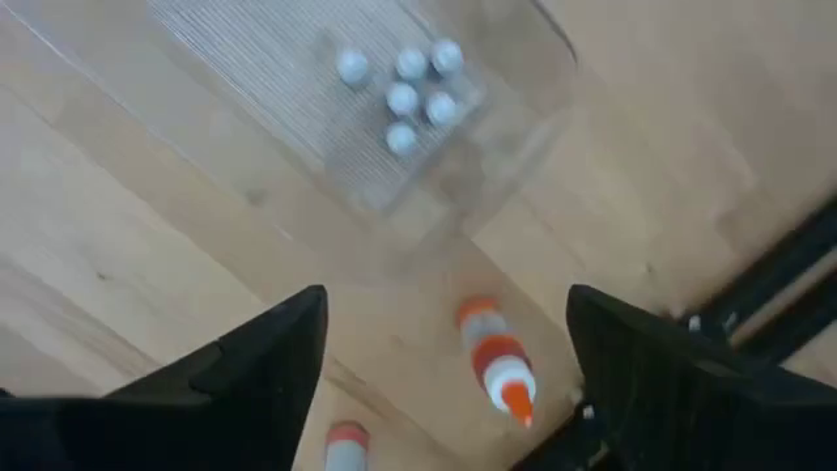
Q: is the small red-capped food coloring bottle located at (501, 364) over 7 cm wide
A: nope
